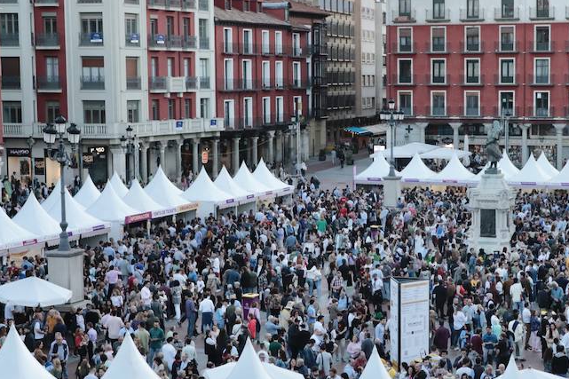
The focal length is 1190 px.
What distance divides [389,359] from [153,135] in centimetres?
3877

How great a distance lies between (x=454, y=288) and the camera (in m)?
26.2

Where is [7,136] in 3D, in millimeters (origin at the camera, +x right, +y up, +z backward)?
(-13233, 2551, -58919)

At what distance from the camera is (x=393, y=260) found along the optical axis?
29746 mm

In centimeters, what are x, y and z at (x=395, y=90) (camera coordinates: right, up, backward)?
(680, 610, -7271)

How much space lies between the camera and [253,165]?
69.6 metres

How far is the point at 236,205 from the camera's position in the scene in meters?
41.0

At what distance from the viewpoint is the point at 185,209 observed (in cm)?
3859

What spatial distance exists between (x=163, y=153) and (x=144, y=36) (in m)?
6.00

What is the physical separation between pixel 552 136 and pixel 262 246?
40496 mm

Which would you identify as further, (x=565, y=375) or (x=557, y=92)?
(x=557, y=92)

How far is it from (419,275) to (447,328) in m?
2.93

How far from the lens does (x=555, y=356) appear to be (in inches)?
802

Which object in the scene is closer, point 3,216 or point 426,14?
point 3,216

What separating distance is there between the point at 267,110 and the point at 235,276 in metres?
44.4

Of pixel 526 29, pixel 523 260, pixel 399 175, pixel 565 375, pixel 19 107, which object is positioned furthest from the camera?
pixel 526 29

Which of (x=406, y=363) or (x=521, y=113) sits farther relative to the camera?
(x=521, y=113)

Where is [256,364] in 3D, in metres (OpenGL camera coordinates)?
(-0.34, -2.18, -14.93)

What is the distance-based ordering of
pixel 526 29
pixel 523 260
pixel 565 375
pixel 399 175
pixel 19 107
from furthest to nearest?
pixel 526 29
pixel 19 107
pixel 399 175
pixel 523 260
pixel 565 375

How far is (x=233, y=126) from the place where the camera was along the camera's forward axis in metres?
67.4

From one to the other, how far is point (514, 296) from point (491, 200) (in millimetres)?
9317

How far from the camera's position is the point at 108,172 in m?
58.0

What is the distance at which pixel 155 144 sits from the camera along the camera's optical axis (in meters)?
60.5
